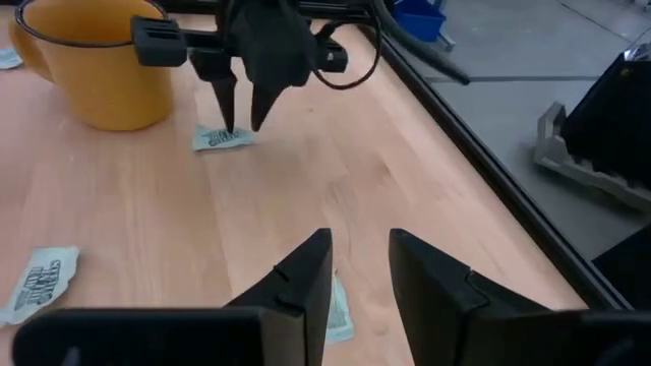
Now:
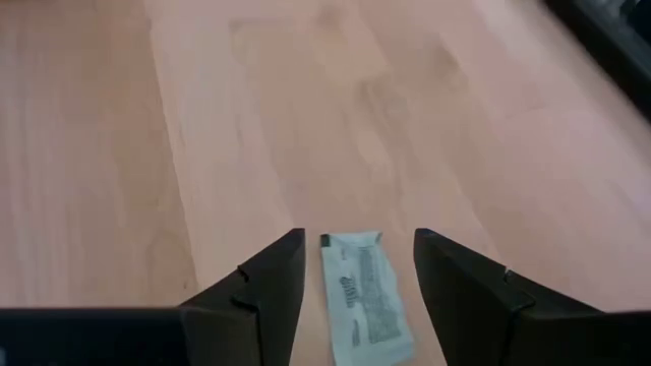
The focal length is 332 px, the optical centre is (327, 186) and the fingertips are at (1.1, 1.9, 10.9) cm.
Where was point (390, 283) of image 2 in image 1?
[341, 295]
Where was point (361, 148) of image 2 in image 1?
[329, 222]
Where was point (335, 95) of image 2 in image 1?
[313, 189]
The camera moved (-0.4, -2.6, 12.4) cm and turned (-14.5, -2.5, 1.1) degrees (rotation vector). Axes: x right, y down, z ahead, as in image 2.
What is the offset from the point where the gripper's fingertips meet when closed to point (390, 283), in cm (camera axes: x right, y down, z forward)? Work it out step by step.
Match in image 1: (341, 295)
Lens distortion: small
With the camera's turn undone = (341, 295) rotated by (14.5, 2.5, -1.1) degrees = (356, 207)
Parallax in y = 207 - 283 = -76 px
Pixels from centre = 207 - 186 = 21 px
Depth = (focal length * move down - pixels from centre * move ahead) / parallax = (332 * (-2.6) - 21 * 12.4) / (-76) = (-863.2 - 260.4) / (-76) = -1123.6 / (-76) = 14.8 cm
Right of the camera = (x - centre x) * depth / focal length = (390 - 327) * 14.8 / 332 = 2.8 cm
Down from the camera = (y - centre y) * depth / focal length = (283 - 186) * 14.8 / 332 = 4.3 cm
Offset = (right, down, depth) - fingertips = (2.8, 4.3, 14.8) - (1.1, 1.9, 10.9) = (1.7, 2.4, 3.9) cm
Is that point where the fingertips would close? no
